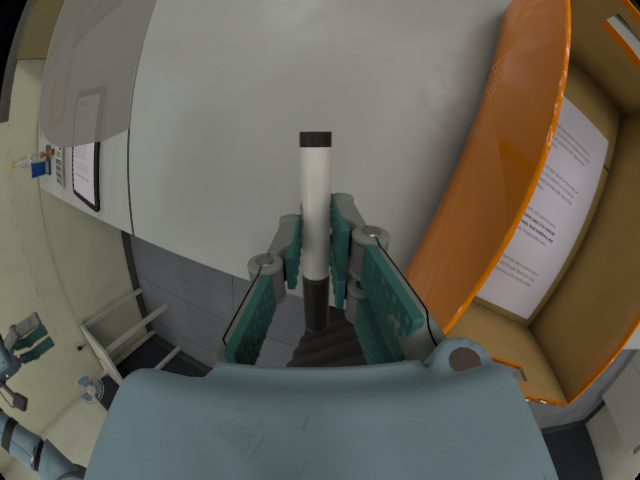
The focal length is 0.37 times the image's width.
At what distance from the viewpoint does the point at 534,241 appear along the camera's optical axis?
21.7cm

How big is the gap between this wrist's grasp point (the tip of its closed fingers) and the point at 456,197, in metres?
0.151

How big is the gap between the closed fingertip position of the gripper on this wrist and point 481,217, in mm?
112

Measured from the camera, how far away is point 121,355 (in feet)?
5.065

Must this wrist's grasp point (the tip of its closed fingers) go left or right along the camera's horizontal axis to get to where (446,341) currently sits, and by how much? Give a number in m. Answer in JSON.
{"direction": "right", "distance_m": 0.030}

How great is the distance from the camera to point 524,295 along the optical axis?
240mm

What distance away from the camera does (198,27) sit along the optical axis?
9.38 inches

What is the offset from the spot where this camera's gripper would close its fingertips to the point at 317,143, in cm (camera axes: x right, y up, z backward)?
(0.1, 4.8, 2.0)

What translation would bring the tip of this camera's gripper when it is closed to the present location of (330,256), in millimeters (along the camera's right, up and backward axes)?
(8, -9, -12)

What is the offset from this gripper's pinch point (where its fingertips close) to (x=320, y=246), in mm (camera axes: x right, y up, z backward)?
(2, -3, -5)

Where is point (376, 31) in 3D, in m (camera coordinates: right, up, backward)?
(0.065, 0.241, -0.196)

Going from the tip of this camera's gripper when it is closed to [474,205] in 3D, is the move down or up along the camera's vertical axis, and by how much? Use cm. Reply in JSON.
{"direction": "up", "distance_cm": 2.7}

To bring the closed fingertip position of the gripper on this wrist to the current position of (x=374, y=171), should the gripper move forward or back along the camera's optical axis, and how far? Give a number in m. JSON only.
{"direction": "forward", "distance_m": 0.125}

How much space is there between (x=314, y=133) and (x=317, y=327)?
126 mm

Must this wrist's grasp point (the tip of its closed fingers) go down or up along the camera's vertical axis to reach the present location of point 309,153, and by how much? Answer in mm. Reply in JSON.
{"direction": "up", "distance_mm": 44}

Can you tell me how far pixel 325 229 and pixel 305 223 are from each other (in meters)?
0.012

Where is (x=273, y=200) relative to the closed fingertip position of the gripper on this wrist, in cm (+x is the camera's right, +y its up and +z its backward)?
(-5.8, 5.2, -17.1)

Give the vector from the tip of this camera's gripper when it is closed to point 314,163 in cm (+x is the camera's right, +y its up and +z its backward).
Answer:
(-0.1, 3.9, 1.5)

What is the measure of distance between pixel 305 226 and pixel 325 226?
11mm

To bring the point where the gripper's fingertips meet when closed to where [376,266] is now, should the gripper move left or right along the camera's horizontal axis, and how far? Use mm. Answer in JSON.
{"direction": "right", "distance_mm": 20}
